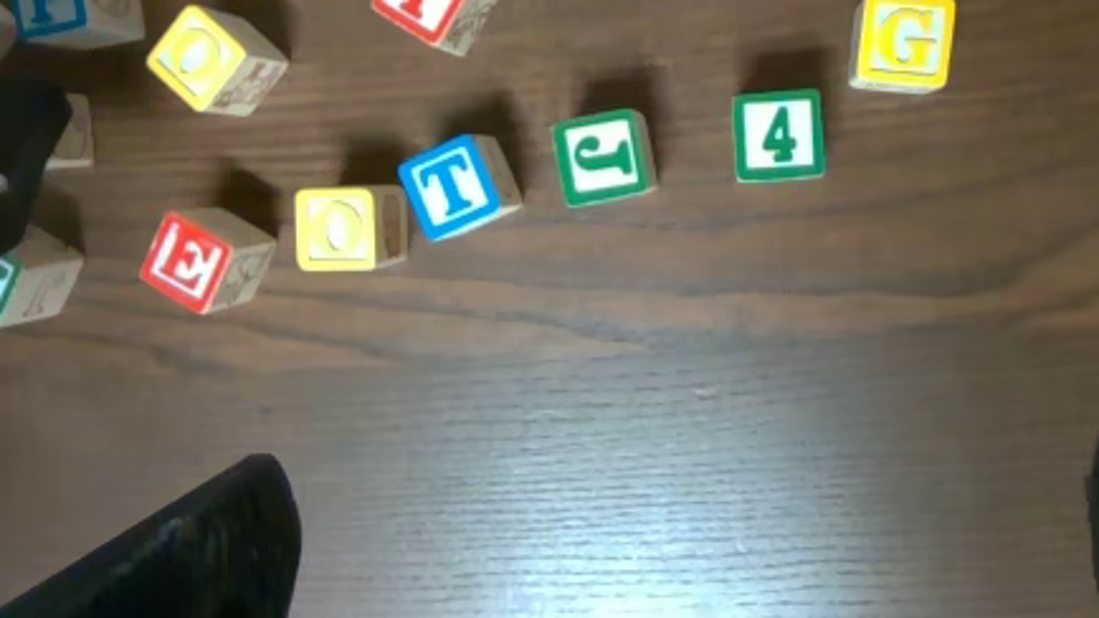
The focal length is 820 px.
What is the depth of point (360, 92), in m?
0.328
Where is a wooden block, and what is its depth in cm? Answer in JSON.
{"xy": [206, 267], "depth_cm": 30.5}
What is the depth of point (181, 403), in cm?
34.1
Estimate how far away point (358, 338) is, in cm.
33.2
